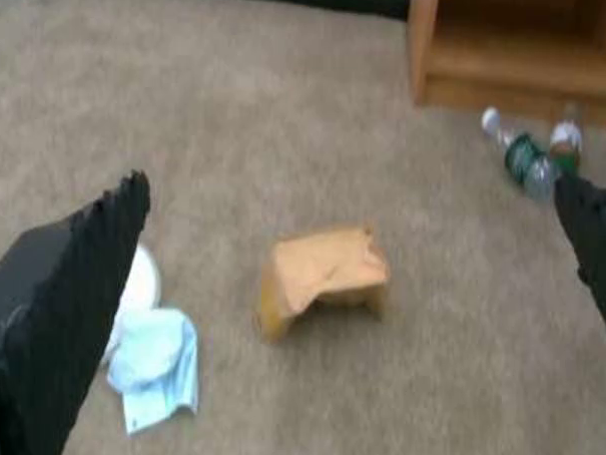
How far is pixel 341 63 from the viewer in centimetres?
105.3

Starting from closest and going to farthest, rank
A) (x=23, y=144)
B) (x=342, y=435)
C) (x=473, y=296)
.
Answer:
(x=342, y=435) < (x=473, y=296) < (x=23, y=144)

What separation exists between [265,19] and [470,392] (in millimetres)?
835

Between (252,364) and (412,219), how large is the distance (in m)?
0.315

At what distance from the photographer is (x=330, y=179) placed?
0.813 meters

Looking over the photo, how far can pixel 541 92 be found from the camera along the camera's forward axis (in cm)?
92.2

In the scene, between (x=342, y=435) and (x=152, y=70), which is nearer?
(x=342, y=435)

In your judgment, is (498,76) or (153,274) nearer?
(153,274)

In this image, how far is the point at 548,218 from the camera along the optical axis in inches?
30.61

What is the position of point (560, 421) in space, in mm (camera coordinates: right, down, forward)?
(299, 169, 567)

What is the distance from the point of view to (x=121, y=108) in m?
0.905

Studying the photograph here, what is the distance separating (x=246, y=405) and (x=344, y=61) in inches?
26.49

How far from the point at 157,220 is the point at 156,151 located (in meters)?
0.138

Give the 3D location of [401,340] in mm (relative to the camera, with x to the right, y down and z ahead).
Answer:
(125, 108, 628)

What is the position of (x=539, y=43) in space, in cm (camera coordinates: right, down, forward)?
(49.9, -29.2, 100.3)

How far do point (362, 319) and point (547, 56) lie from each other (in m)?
0.638

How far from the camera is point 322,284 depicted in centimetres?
57.5

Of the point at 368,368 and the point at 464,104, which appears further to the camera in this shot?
the point at 464,104

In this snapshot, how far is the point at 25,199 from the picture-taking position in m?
0.745

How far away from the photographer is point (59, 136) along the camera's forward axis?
84.4 cm

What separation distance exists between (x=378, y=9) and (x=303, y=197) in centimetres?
59.2

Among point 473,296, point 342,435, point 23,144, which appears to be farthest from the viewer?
point 23,144

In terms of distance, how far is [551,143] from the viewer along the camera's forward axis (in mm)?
838
